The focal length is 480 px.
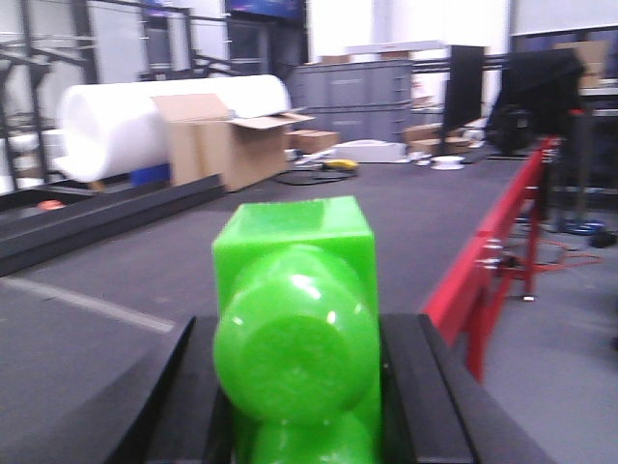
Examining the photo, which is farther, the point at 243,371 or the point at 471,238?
the point at 471,238

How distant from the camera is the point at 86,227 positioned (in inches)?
47.23

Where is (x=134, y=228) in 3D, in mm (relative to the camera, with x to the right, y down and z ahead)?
(-451, 49, 1323)

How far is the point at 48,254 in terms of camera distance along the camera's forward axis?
111.3cm

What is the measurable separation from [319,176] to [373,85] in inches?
41.51

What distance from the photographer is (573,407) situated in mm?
2062

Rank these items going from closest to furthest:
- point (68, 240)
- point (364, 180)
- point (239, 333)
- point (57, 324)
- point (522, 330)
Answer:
1. point (239, 333)
2. point (57, 324)
3. point (68, 240)
4. point (364, 180)
5. point (522, 330)

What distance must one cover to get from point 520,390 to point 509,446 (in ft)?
8.08

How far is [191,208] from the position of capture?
61.11 inches

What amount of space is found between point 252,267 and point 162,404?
1.16 inches

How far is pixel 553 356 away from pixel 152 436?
2778mm

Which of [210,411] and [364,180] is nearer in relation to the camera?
[210,411]

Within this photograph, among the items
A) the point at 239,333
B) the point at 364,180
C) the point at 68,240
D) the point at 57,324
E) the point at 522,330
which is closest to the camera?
the point at 239,333

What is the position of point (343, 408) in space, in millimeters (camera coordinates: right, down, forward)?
(8, 34, 82)

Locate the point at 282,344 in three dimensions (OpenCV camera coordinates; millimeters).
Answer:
(-2, 22, 77)

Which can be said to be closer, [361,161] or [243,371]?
[243,371]

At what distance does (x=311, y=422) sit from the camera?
8.3 cm

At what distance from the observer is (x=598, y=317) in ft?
9.03

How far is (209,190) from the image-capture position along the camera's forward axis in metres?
1.62

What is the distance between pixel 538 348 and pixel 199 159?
200.5 centimetres

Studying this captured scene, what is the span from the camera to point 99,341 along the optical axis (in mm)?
739

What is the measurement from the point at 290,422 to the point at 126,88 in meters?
1.86

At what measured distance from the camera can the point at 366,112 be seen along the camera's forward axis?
2851 mm
